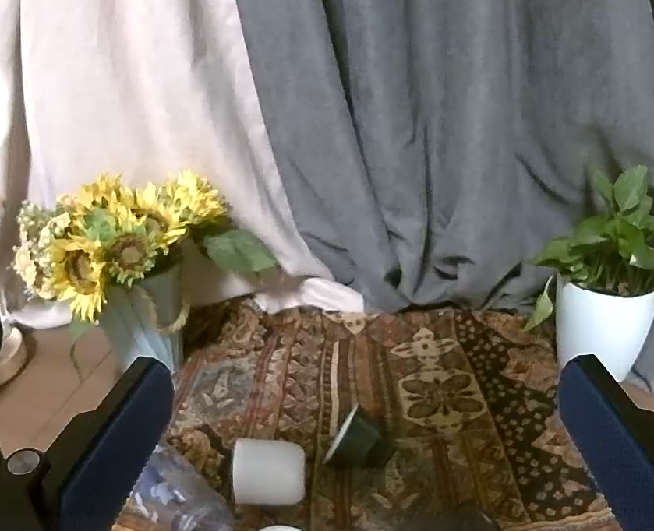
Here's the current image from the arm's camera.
depth at the white pot at (604, 320) ... 48.4 cm
depth of the dark green cup ... 45.2 cm
est. distance the spot at (188, 20) to the spot at (206, 236) ... 28.8 cm
the patterned cloth at (436, 389) depth from viewpoint ... 59.3 cm
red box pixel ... red box not found
the plain white cup at (269, 472) camera range ... 41.2 cm
